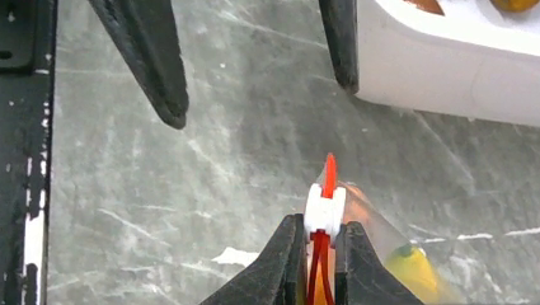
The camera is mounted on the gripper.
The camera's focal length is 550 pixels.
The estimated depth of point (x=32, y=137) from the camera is 39.4 cm.
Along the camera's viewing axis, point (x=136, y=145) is 40.3 cm out.
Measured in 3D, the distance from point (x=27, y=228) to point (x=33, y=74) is 11.0 cm.
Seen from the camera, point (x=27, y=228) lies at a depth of 37.2 cm.
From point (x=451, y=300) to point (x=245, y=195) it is 17.0 cm.
